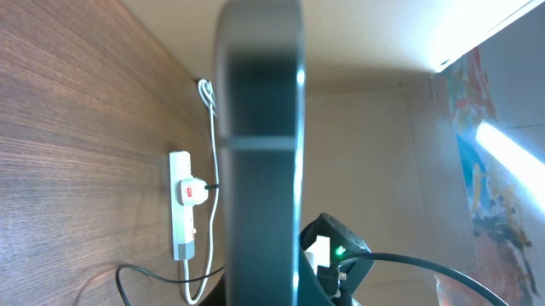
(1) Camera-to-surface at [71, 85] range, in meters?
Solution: 0.30 m
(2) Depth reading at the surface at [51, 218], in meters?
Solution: 0.26 m
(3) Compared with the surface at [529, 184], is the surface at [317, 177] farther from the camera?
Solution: nope
